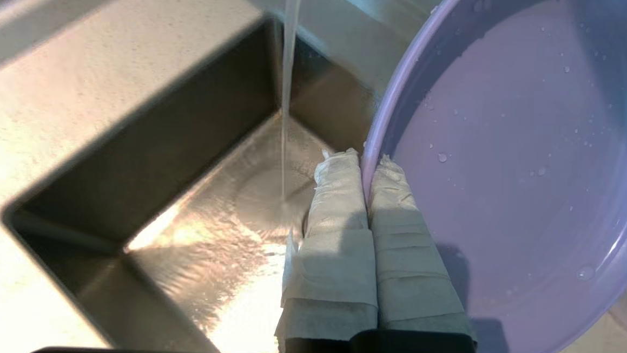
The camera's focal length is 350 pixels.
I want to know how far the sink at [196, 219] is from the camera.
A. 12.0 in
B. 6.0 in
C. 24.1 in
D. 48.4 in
C
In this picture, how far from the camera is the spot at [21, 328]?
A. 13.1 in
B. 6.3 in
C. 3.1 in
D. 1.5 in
A
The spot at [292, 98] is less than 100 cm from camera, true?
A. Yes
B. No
A
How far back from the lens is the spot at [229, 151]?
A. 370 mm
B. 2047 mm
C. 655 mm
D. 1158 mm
C
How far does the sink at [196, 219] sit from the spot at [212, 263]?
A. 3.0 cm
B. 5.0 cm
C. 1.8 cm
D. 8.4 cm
D
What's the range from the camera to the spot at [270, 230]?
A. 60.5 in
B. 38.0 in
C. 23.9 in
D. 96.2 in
C
